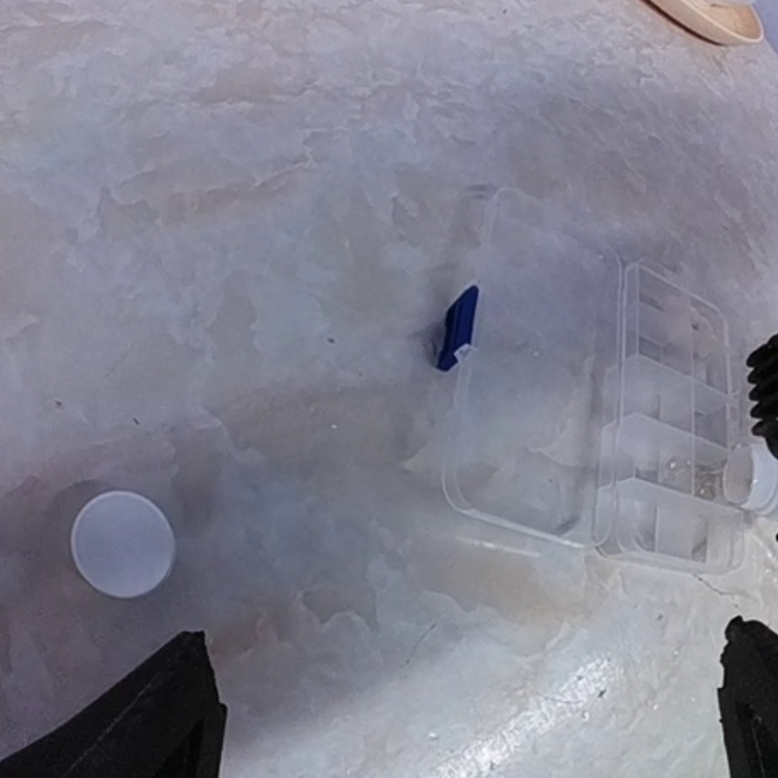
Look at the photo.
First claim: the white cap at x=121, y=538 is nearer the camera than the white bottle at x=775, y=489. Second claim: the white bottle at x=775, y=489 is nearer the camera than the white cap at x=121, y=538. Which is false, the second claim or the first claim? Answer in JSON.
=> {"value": "the second claim"}
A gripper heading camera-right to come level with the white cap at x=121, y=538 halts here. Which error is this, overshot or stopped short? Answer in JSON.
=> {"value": "overshot"}
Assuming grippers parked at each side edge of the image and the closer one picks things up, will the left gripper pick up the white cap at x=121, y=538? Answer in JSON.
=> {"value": "yes"}
